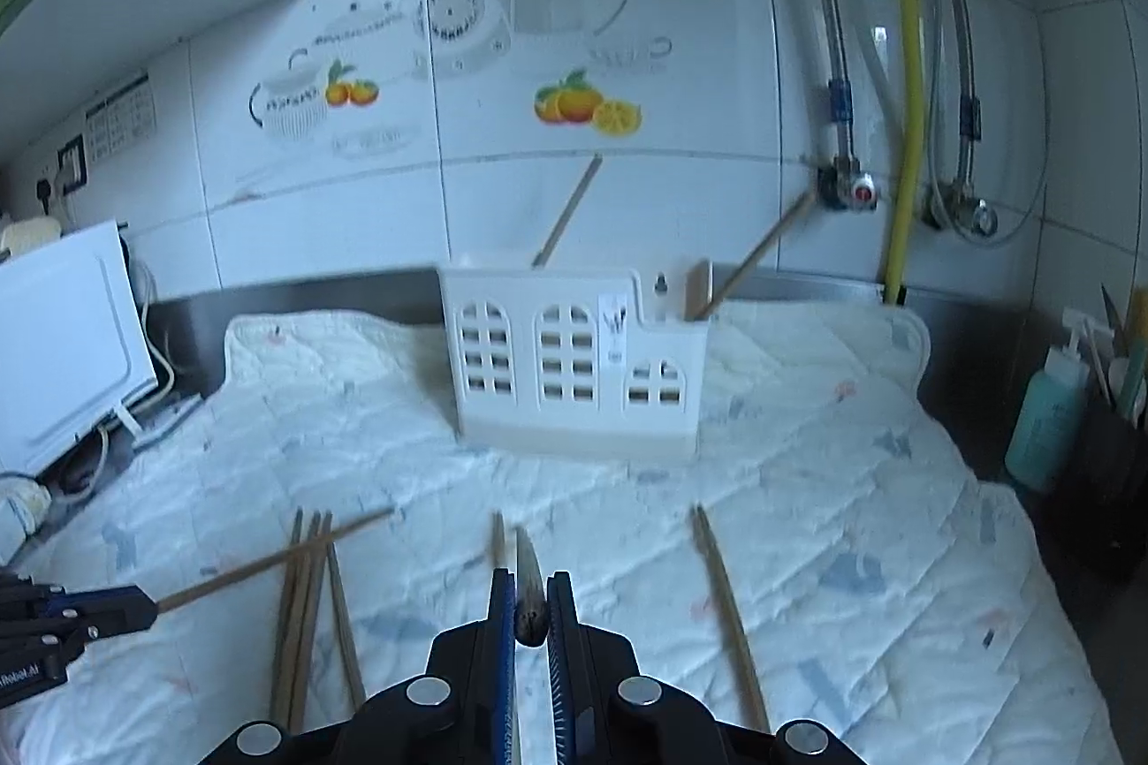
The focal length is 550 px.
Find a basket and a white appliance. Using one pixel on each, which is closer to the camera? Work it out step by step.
Basket: at (561, 366), depth ≈ 37.7 cm
White appliance: at (71, 350), depth ≈ 47.1 cm
Compare the depths: 37.7 < 47.1
Answer: basket
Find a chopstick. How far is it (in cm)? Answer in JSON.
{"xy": [724, 593], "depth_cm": 27.0}
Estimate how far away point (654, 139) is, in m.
0.43
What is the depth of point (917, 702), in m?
0.19
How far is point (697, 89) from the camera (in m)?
0.40
